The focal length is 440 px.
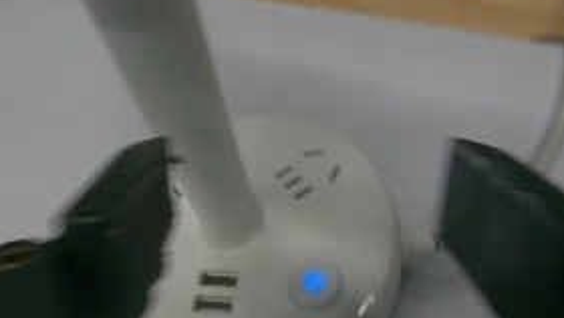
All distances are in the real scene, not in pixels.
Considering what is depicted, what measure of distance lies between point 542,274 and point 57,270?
0.240 ft

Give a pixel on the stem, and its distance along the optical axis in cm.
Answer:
(182,95), 10.6 cm

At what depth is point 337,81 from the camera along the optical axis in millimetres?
248

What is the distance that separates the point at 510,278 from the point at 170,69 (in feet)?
0.262

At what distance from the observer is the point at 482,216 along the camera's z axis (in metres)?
0.083

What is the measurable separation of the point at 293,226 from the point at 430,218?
64 millimetres

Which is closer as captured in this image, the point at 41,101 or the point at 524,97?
the point at 524,97

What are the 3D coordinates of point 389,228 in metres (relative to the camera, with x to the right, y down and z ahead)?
(0.036, 0.023, 0.150)

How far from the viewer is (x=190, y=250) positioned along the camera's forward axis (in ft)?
0.507

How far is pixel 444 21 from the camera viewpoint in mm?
303

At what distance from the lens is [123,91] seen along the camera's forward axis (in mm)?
271

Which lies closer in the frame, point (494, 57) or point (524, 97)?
point (524, 97)

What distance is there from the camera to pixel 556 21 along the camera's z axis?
0.288 m

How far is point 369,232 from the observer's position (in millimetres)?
149

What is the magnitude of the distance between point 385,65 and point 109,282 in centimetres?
21.6

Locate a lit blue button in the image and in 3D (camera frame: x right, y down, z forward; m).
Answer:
(315,284), at (0.010, 0.039, 0.139)

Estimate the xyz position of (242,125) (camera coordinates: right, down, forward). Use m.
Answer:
(-0.017, -0.015, 0.191)

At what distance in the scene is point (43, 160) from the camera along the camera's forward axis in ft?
0.788

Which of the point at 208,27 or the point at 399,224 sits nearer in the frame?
the point at 399,224
